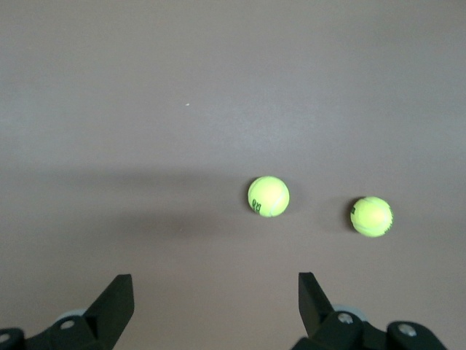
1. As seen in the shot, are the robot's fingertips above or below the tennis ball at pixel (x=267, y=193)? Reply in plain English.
The robot's fingertips appear below the tennis ball at pixel (x=267, y=193) in the shot.
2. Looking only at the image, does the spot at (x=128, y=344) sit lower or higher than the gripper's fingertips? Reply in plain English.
In the image, the spot at (x=128, y=344) appears lower than the gripper's fingertips.
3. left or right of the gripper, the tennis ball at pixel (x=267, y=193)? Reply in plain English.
Measured against the claw, the tennis ball at pixel (x=267, y=193) lies right.
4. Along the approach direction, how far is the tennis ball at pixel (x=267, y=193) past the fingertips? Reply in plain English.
Along where the gripper points, the separation between its tips and the tennis ball at pixel (x=267, y=193) is 297 mm.
